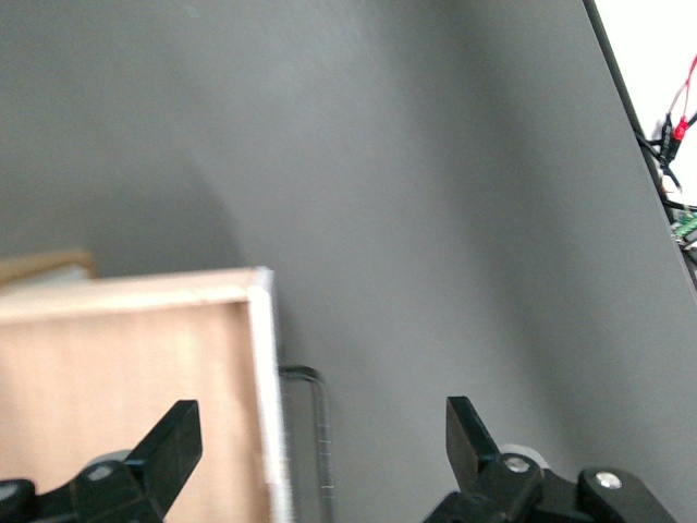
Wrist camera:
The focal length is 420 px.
Range to the spot at x=119, y=133, in meters? 0.413 m
The spot at x=137, y=488 and the spot at x=332, y=282: distance, in meters? 0.355 m
What's farther from the viewpoint: the spot at x=635, y=428 or the spot at x=62, y=253? the spot at x=635, y=428
please estimate depth for the spot at x=578, y=295
I need it in meters. 0.471 m
Compute the depth of the spot at x=416, y=99 in camera coordinates. I need it in meters. 0.425 m
How much extra depth does the spot at x=332, y=282 have over the spot at x=137, y=488, in meters? 0.351 m
From the spot at x=578, y=295, how far is the spot at x=62, y=253, in meters? 0.556 m
